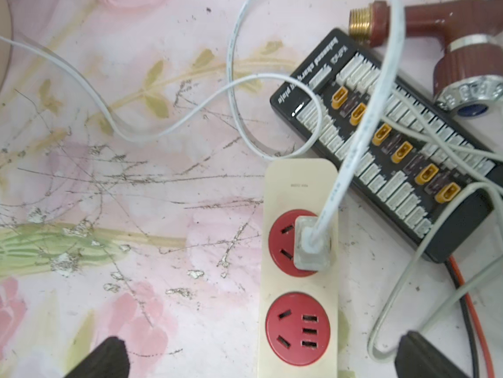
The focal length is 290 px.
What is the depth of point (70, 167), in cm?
25.7
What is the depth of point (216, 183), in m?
0.225
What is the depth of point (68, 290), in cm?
24.0
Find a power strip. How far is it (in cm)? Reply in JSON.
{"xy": [299, 297], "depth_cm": 17.1}
